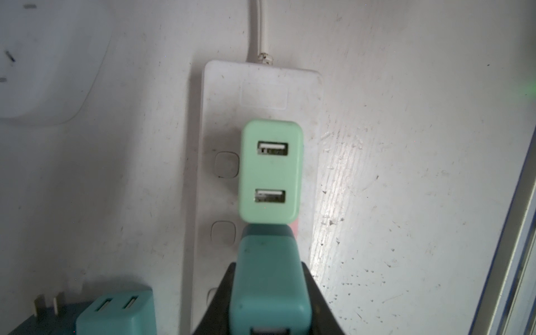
(1) To pick up the green adapter at (x=272, y=140), how wide is it across?
Solution: Approximately 2.5 centimetres
(2) Give me the range from the camera to the teal charger plug at (x=120, y=313).
Solution: Approximately 12.8 centimetres
(3) Estimate the distance between the camera and the green adapter at (x=272, y=140).
Solution: Approximately 7.6 centimetres
